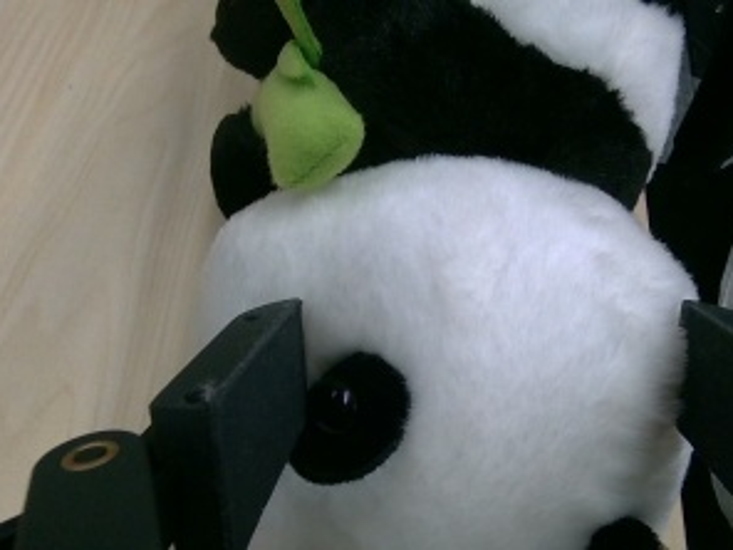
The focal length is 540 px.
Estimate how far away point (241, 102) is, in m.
0.255
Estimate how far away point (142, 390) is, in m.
0.199
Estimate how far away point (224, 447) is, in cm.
6.4
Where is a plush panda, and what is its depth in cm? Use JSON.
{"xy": [481, 476], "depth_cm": 8.6}
